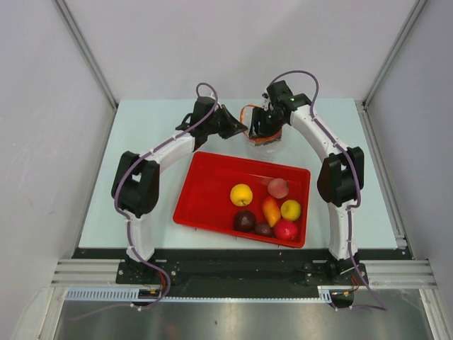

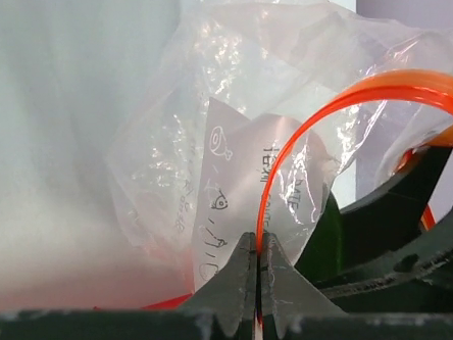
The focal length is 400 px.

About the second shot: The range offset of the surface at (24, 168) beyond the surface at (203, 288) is 14.1 centimeters.
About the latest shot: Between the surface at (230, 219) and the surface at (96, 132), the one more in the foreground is the surface at (230, 219).
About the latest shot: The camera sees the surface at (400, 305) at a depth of 15.2 centimeters.
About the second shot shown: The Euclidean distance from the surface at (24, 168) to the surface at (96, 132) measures 4.7 centimeters.
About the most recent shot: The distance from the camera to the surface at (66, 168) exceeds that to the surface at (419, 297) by 10.3 centimeters.
